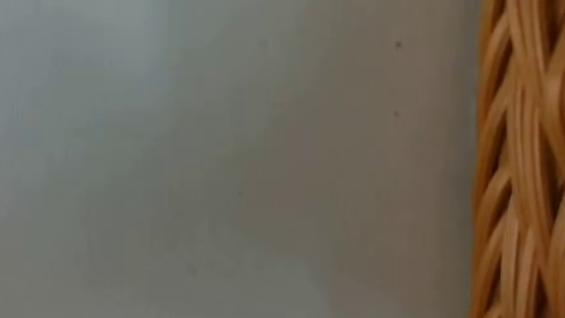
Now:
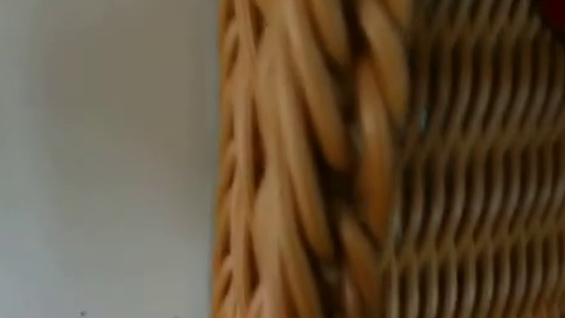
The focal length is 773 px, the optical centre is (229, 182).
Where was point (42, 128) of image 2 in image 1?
[270, 292]
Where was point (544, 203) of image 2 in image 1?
out of view
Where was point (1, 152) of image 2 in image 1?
out of view
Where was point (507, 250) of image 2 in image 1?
out of view
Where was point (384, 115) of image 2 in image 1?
moved
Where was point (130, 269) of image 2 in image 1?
out of view
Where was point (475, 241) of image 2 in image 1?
out of view
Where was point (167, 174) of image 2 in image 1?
out of view
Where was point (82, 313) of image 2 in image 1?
out of view
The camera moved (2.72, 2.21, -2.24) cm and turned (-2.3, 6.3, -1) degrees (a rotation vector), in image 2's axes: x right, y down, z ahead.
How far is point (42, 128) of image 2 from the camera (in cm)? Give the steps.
Same point in image 1: (270, 292)
Lens distortion: small
With the camera's turn undone = (270, 292) rotated by (2.3, -6.3, 1) degrees = (183, 260)
Disparity in x = 183 - 42 = 141 px
Pixels from centre = 183 - 229 = -46 px
Depth = (focal length · move right - pixels from centre · move ahead) / disparity = (773 · 2.72 - (-46) · (-2.24)) / 141 = (2102.56 - 103.04) / 141 = 1999.52 / 141 = 14.2 cm
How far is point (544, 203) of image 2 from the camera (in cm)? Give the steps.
Same point in image 1: out of view, so can't triangulate
Estimated depth ≈ 18.5 cm
